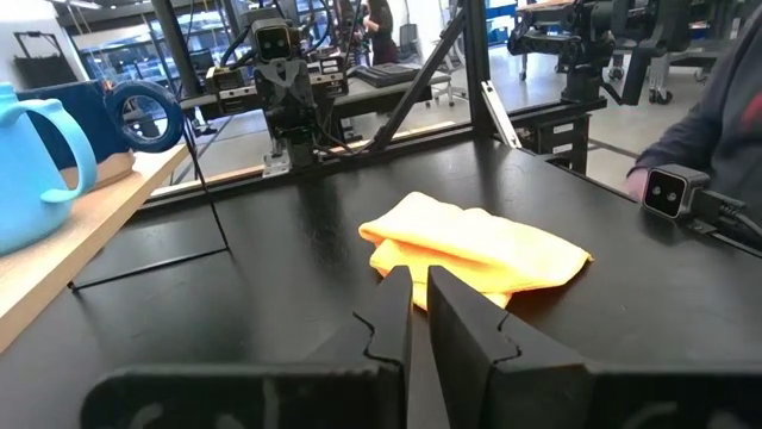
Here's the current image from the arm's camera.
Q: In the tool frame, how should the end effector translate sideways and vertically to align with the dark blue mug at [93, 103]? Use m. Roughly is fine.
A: It's 0.27 m left and 0.04 m up.
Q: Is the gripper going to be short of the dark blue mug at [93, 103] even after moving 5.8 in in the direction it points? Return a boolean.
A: True
